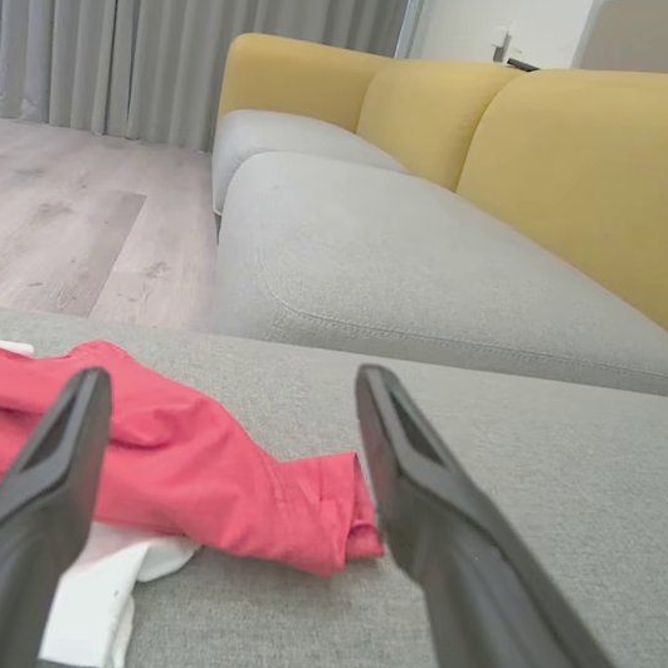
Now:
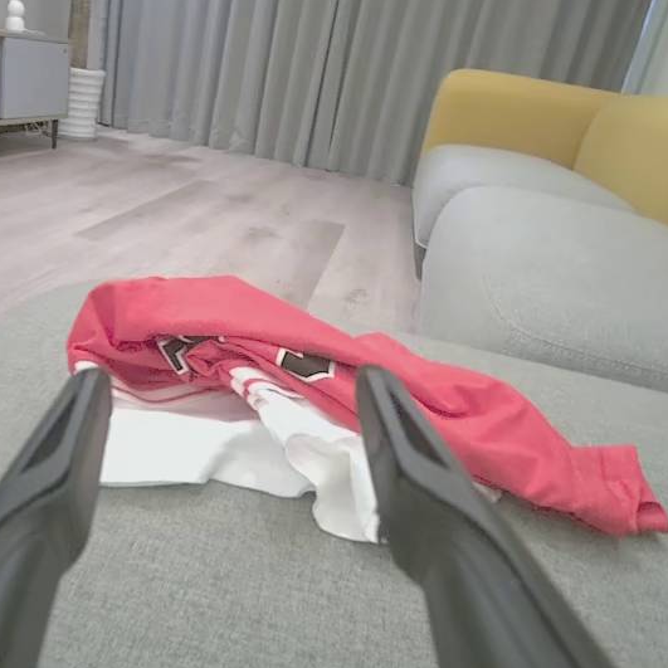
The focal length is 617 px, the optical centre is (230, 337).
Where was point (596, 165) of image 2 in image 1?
[374, 127]
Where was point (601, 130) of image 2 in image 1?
[377, 93]
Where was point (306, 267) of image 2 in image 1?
[104, 243]
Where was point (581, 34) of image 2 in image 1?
[357, 0]
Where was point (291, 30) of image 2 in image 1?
out of view
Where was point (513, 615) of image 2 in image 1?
on the gripper
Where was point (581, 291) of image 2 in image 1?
[347, 258]
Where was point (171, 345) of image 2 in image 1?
out of view
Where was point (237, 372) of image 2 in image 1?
out of view
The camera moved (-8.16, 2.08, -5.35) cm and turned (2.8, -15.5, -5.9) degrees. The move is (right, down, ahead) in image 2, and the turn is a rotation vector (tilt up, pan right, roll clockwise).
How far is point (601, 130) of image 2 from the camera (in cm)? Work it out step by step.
Same point in image 1: (377, 93)
Lens distortion: small
With the camera's turn undone = (377, 93) rotated by (-2.8, 15.5, 5.9) degrees = (592, 128)
Parallax in x = 592 - 601 = -9 px, too small to triangulate
Depth by eye ~ 230.7 cm
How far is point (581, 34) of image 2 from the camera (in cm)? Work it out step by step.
Same point in image 1: (357, 0)
Lens distortion: too large to triangulate
Depth by eye ~ 310.8 cm
